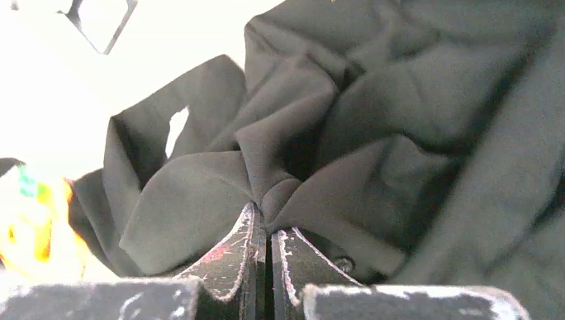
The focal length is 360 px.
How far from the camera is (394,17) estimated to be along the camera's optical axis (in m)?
0.233

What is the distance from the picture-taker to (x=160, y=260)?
0.271 meters

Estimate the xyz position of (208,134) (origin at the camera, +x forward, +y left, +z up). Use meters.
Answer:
(0.297, 0.062, 0.021)

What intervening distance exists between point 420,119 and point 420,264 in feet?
0.281

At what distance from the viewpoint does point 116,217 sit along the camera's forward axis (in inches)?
12.68

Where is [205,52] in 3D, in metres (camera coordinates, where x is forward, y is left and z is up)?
(0.304, 0.066, 0.092)

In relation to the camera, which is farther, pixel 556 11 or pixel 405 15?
pixel 405 15

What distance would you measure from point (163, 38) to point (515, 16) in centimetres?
26.9

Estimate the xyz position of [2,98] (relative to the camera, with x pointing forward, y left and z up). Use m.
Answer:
(0.427, 0.342, 0.075)

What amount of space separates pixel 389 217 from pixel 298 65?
0.382ft

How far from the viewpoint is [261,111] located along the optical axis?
247mm

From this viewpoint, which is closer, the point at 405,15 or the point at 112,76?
the point at 405,15

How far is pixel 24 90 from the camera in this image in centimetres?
40.9

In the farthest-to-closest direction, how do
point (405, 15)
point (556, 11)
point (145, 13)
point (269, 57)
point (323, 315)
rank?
point (145, 13)
point (269, 57)
point (405, 15)
point (556, 11)
point (323, 315)

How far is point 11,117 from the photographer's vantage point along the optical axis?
424mm

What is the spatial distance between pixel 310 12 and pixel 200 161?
0.136 metres

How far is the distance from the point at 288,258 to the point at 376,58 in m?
0.186

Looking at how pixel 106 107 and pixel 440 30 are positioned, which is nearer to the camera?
pixel 440 30

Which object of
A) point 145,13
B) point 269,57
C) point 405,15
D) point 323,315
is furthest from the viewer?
point 145,13

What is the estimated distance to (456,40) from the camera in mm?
214

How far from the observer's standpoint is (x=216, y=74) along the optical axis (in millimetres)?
296

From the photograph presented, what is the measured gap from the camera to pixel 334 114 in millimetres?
230

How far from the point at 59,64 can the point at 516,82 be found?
417 mm
